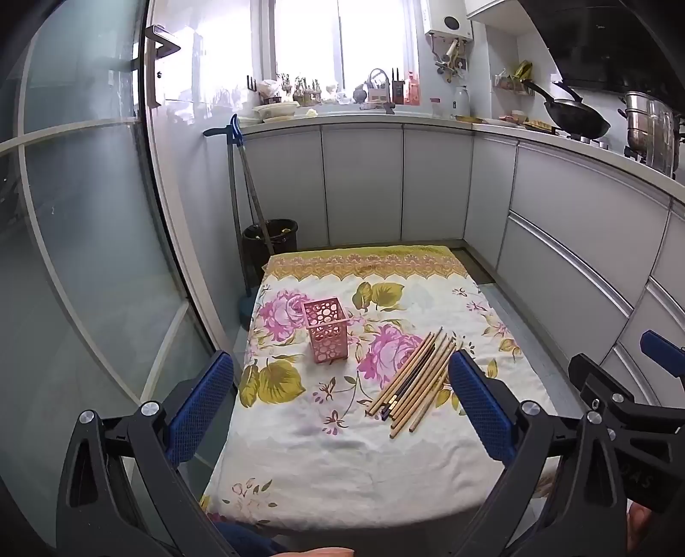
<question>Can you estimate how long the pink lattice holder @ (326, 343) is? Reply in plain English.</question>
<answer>Along its longest axis, the pink lattice holder @ (326, 343) measures 11.9 centimeters.</answer>
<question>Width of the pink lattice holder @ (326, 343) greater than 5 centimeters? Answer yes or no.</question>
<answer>yes</answer>
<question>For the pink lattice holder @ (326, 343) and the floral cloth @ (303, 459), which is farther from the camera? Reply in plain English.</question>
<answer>Checking the pink lattice holder @ (326, 343) against the floral cloth @ (303, 459), the farther from the camera turns out to be the pink lattice holder.</answer>
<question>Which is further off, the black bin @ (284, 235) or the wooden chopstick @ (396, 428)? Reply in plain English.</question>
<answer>Between the black bin @ (284, 235) and the wooden chopstick @ (396, 428), the more distant from the lens is the black bin.</answer>
